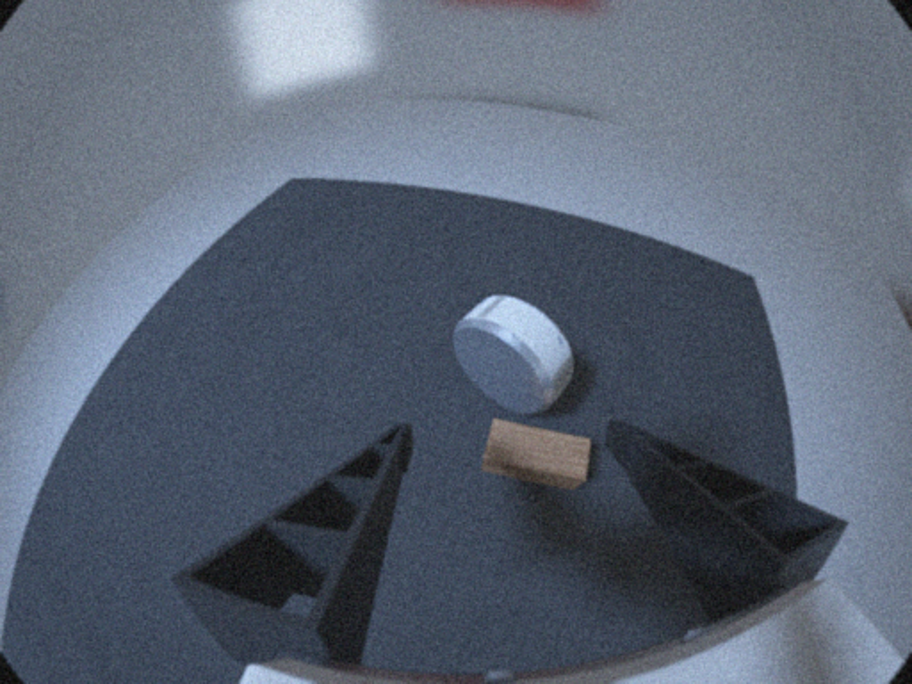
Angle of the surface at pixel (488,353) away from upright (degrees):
0
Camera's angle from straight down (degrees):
37
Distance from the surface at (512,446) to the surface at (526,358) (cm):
6
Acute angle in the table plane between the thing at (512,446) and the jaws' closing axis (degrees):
15
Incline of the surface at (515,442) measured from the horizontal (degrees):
0
